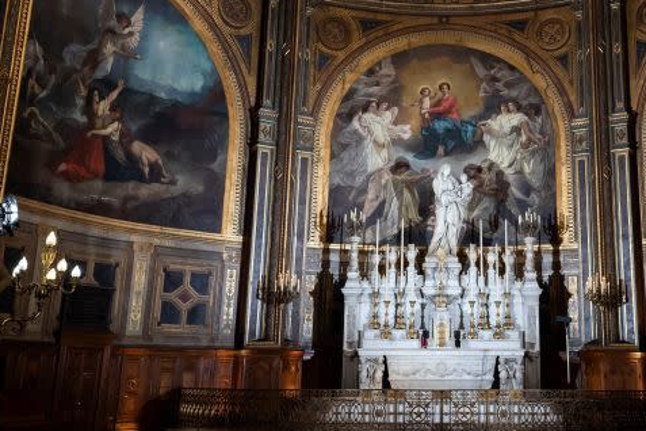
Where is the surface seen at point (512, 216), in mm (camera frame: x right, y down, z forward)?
(4644, 25, 20767)

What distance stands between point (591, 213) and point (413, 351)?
523cm

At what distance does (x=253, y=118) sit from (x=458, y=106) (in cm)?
520

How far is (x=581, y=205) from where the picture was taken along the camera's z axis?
65.2ft

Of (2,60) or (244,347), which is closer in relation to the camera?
(2,60)

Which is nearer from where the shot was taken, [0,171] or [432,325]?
[0,171]

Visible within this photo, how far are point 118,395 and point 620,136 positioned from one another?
39.6 ft

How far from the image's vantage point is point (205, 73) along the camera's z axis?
2021 cm

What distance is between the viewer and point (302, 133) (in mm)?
21063

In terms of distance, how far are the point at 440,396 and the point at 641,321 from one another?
21.6ft

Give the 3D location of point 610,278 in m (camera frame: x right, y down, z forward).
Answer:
(6.42, 1.43, 18.78)

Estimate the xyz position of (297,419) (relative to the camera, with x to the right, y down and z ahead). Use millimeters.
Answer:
(-388, 3411, 15030)

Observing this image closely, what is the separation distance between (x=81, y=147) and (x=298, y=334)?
6383mm

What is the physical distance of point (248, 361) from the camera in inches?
765

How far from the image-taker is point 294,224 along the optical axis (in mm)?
20421

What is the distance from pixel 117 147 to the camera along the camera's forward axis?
1825cm

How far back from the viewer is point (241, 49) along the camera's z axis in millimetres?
20868

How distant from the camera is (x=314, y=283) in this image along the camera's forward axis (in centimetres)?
2069

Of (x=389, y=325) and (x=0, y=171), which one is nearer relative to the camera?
(x=0, y=171)

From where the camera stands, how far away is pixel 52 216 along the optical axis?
16811mm

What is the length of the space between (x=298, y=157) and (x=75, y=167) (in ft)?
17.8
